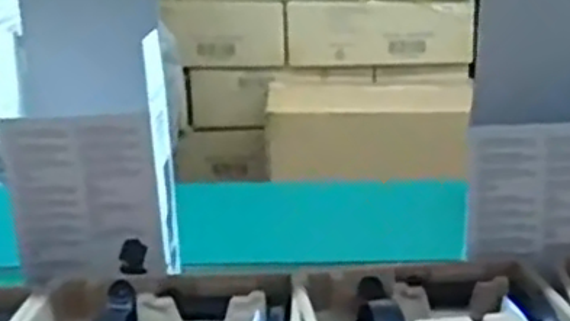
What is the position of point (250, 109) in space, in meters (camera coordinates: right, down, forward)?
(-0.092, -0.136, 2.244)

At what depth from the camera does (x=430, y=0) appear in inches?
83.26

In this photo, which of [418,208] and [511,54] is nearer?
[511,54]

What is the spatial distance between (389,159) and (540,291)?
3.664 ft

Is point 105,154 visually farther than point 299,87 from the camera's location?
No

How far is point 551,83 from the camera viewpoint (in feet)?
2.91

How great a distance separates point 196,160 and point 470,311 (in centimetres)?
168.9

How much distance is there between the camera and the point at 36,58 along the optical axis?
0.96m

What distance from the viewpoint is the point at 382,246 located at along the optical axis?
132.1 centimetres

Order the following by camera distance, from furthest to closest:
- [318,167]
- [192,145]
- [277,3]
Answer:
1. [192,145]
2. [277,3]
3. [318,167]

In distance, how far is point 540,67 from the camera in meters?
0.89

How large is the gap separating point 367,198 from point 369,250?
0.11 meters

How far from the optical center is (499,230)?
824mm

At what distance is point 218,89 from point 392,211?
0.99 metres

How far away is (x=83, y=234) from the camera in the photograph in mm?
895

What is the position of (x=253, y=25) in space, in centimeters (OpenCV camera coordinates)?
(-8.1, -35.4, 219.9)

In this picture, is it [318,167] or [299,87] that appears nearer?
[318,167]

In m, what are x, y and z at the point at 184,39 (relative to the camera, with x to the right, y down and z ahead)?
(-0.262, -0.318, 2.234)

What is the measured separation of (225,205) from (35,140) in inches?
23.97

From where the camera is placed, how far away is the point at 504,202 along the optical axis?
2.680 ft

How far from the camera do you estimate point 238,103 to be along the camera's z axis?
2.25m

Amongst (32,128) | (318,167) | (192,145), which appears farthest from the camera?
(192,145)

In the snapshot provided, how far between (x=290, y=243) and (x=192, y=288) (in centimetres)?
68.2
